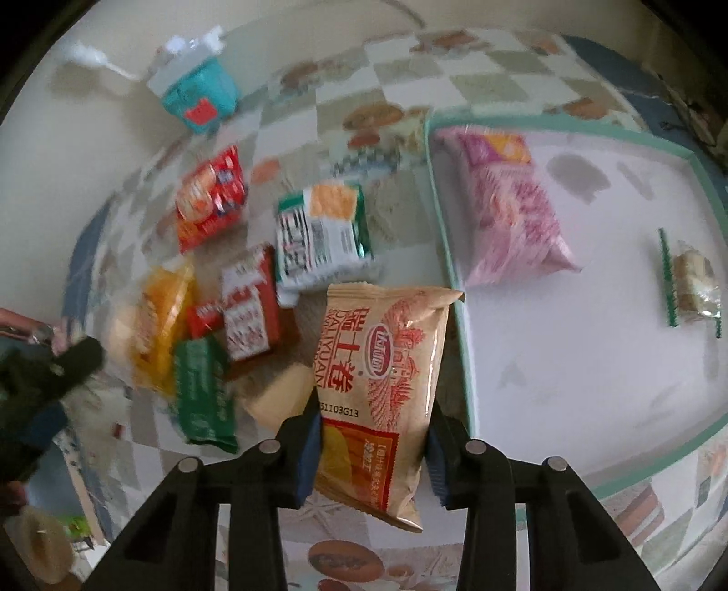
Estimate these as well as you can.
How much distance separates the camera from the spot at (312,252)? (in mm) 149
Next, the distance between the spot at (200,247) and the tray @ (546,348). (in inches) 10.7
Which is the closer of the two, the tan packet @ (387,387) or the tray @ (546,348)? tan packet
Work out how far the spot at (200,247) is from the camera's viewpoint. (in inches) 8.3
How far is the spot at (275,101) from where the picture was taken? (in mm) 236
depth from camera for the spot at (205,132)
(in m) 0.267
